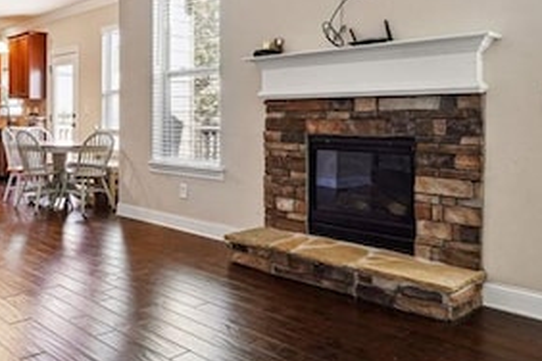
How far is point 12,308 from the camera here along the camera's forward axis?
8.83ft

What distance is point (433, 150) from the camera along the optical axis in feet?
11.0

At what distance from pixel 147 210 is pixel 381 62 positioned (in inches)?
112

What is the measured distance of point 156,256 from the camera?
392 cm

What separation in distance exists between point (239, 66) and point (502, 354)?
8.77 ft

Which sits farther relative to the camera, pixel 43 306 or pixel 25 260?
pixel 25 260

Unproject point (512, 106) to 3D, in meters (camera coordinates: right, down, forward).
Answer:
(1.25, -0.42, 3.10)

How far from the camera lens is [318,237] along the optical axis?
3900 millimetres

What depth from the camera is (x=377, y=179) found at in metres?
3.64

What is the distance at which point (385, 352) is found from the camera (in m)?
2.56

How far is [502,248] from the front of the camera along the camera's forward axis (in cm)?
321

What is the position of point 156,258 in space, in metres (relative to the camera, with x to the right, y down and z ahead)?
(-0.87, 0.57, 3.86)

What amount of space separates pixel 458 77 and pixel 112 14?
5.18 m

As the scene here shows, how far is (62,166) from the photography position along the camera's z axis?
5.98 metres

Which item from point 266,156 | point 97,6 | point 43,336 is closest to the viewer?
point 43,336

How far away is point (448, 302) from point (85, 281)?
6.73 ft

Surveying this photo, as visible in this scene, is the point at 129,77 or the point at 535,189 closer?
the point at 535,189

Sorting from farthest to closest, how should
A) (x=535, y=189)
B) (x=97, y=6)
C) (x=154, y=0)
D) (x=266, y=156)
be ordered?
(x=97, y=6) → (x=154, y=0) → (x=266, y=156) → (x=535, y=189)

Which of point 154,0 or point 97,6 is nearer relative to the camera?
point 154,0

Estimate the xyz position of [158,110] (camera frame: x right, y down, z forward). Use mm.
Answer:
(-1136, -704, 5050)

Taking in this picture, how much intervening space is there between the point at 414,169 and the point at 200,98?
2040 mm

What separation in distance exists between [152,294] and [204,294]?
0.30 meters

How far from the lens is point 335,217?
12.7ft
